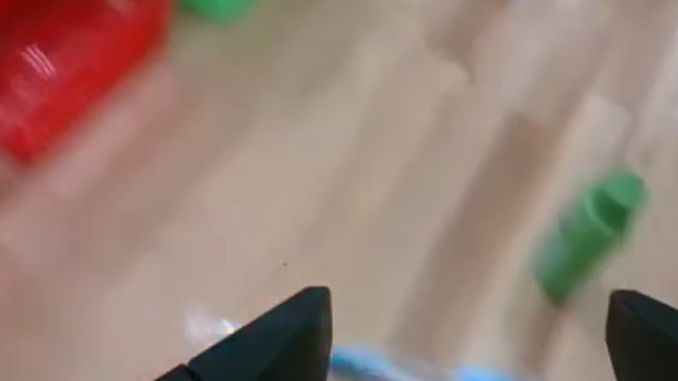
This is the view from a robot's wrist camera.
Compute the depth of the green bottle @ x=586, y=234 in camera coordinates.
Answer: 30.7 centimetres
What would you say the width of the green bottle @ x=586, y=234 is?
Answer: 3.1 centimetres
